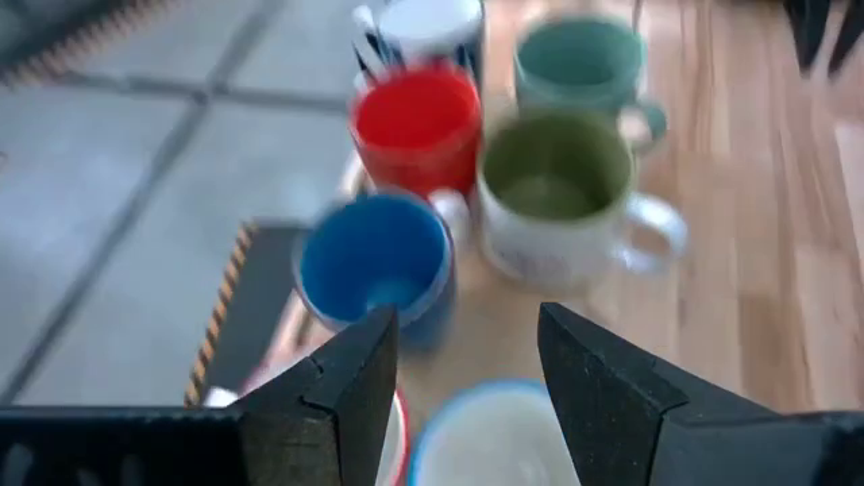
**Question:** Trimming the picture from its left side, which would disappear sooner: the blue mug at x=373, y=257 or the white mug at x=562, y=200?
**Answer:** the blue mug

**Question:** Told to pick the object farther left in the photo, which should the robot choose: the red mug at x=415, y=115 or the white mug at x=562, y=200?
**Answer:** the red mug

